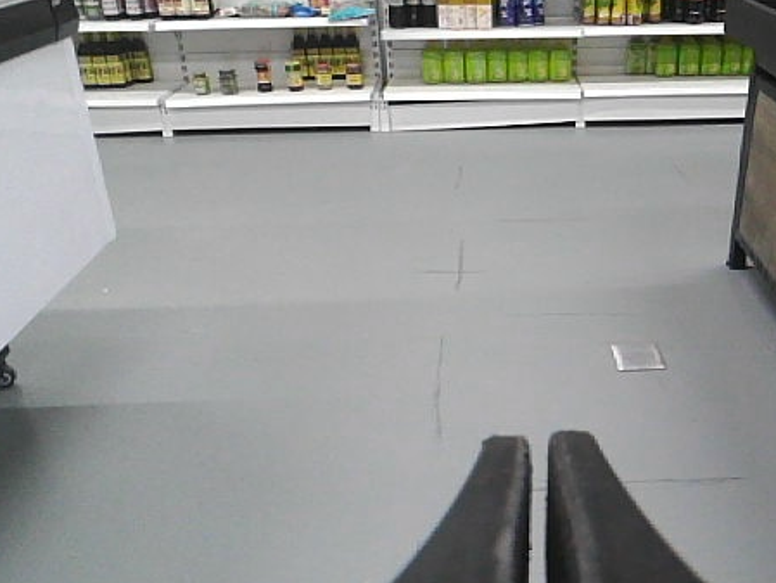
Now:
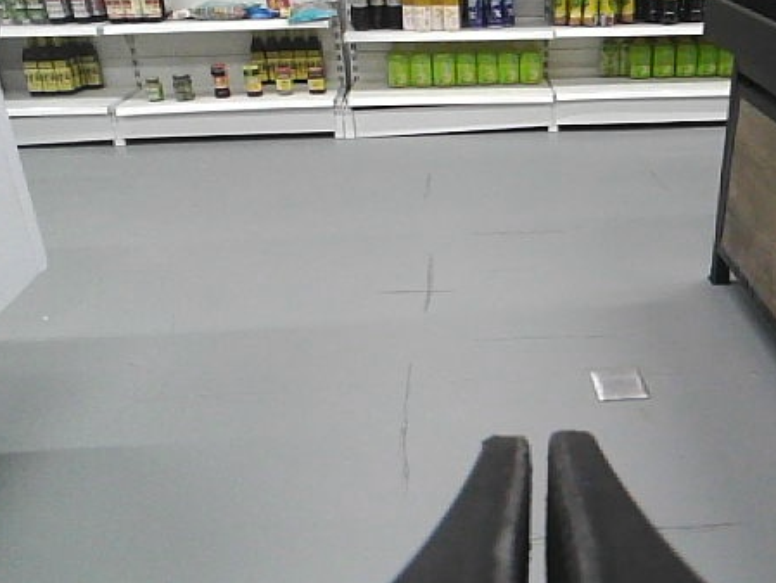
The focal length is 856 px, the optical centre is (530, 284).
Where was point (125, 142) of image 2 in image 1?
[173, 133]
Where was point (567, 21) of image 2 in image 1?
[596, 20]
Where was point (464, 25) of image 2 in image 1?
[496, 23]
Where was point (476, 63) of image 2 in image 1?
[506, 60]
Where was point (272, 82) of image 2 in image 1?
[312, 77]
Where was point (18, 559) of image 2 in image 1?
[89, 496]
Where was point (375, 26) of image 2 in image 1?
[411, 25]
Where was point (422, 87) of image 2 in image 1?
[455, 83]
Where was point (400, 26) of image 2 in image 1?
[434, 25]
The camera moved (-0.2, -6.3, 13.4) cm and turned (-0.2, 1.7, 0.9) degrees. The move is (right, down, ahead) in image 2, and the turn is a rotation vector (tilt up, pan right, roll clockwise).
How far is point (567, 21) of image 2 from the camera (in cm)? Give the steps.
Same point in image 1: (596, 20)
Lens distortion: small
With the camera's turn undone = (596, 20) rotated by (0.2, -1.7, -0.9) degrees = (566, 16)
Disparity in y = 16 - 21 = -5 px, too small to triangulate
Depth by eye ≈ 388.1 cm
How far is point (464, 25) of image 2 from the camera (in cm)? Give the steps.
Same point in image 1: (496, 23)
Lens distortion: small
With the camera's turn undone = (496, 23) rotated by (0.2, -1.7, -0.9) degrees = (466, 20)
Disparity in y = 20 - 25 = -5 px, too small to triangulate
Depth by eye ≈ 384.4 cm
